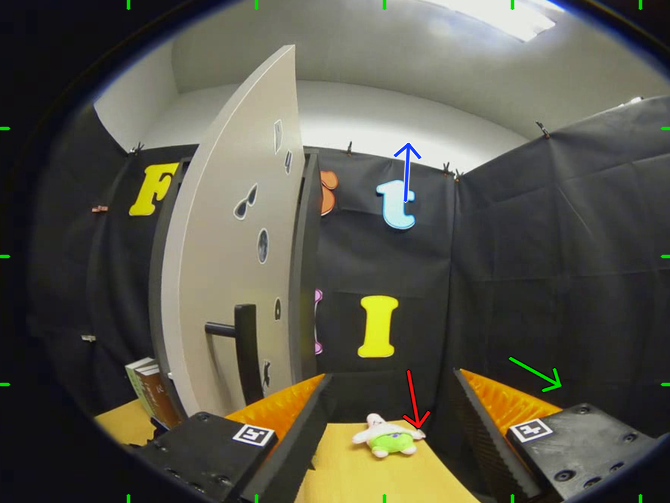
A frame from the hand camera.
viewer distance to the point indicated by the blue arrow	1224 millimeters
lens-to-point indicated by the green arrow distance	331 millimeters
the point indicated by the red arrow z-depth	860 millimeters
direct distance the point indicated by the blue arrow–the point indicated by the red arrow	1745 millimeters
